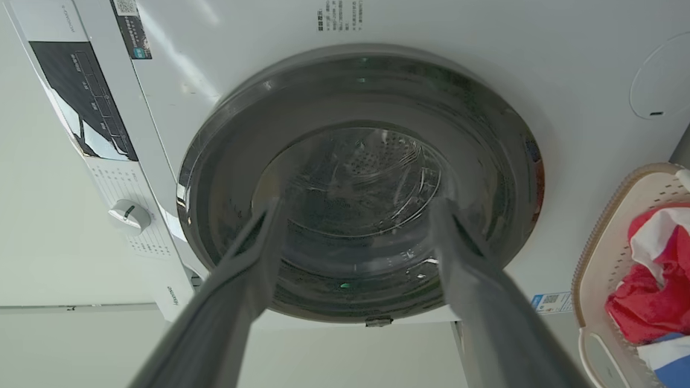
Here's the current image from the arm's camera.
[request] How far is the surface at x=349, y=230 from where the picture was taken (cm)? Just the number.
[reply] 62.6
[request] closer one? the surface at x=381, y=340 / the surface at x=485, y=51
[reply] surface at x=485, y=51
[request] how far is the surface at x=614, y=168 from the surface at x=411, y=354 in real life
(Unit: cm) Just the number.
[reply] 111.0
